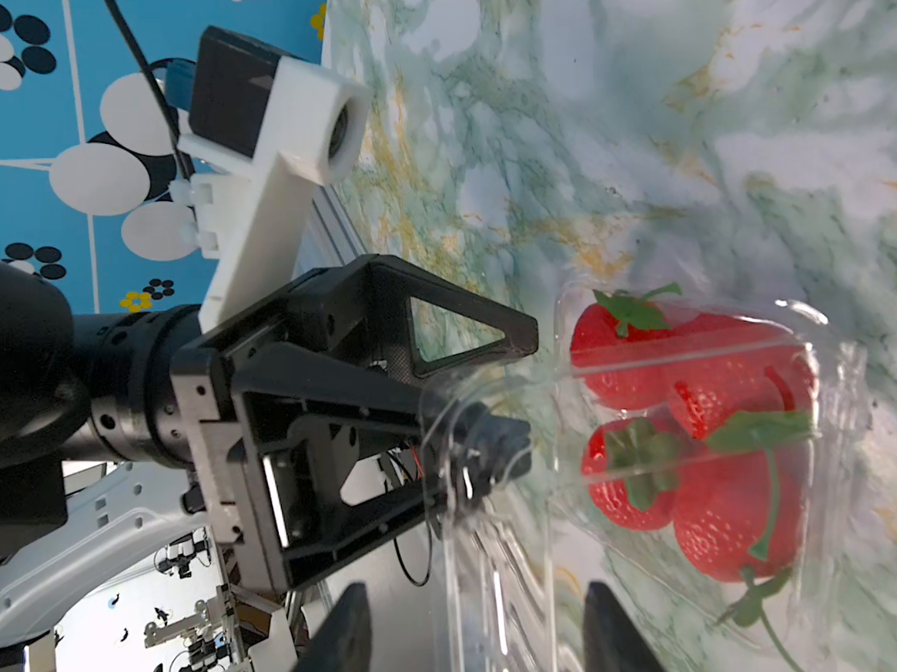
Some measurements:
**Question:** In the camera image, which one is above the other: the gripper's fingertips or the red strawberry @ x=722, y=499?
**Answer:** the red strawberry @ x=722, y=499

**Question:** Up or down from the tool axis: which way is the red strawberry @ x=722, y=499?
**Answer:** down

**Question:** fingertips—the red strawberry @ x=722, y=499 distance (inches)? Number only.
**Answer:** 3.6

